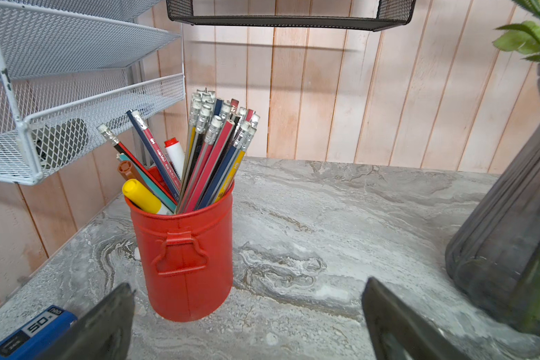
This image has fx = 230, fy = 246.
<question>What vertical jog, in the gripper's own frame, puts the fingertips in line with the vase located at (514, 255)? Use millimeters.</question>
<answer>Down: 81 mm</answer>
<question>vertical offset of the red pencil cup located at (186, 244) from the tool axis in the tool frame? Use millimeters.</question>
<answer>Down: 48 mm</answer>
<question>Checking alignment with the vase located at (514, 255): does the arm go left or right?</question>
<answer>Right</answer>
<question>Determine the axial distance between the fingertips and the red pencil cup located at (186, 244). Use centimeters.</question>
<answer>~6.8 cm</answer>
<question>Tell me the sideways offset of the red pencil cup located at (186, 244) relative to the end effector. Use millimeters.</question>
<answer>Left: 48 mm</answer>
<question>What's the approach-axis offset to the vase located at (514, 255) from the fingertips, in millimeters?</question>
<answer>~87 mm</answer>
